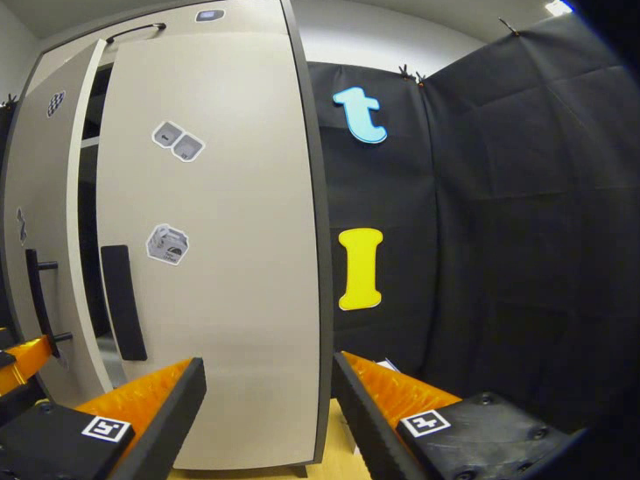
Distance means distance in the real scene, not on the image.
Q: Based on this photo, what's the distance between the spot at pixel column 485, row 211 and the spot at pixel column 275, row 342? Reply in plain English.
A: Measured in 3D, the distance from the spot at pixel column 485, row 211 to the spot at pixel column 275, row 342 is 0.899 m.
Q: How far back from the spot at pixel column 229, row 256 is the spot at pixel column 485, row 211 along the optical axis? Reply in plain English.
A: Relative to the spot at pixel column 229, row 256, the spot at pixel column 485, row 211 is further back by 0.578 m.
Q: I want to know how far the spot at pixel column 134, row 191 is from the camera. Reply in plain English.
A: Seen from the camera, the spot at pixel column 134, row 191 lies at a depth of 0.275 m.
